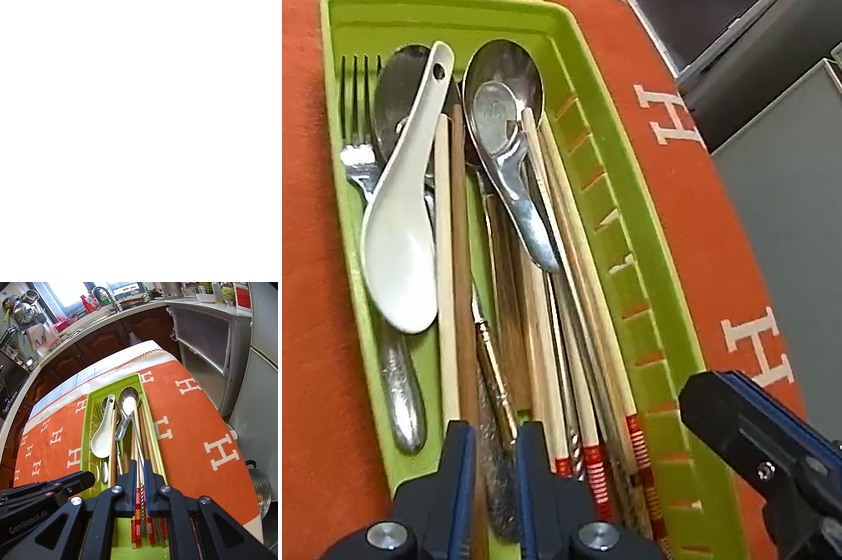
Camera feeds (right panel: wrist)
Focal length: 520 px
spatial distance the white ceramic spoon at (395, 256) to the green plastic tray at (345, 14) (centimetres): 10.9
true distance the surface at (466, 227) to the surface at (753, 136) (centimetres): 54.5
the green plastic tray at (345, 14) distance from viewpoint (centimetres): 18.4
closer to viewer the surface at (563, 557) vs the fork at (359, 122): surface at (563, 557)
nearest pick (the surface at (443, 89), the surface at (753, 136)): surface at (443, 89)
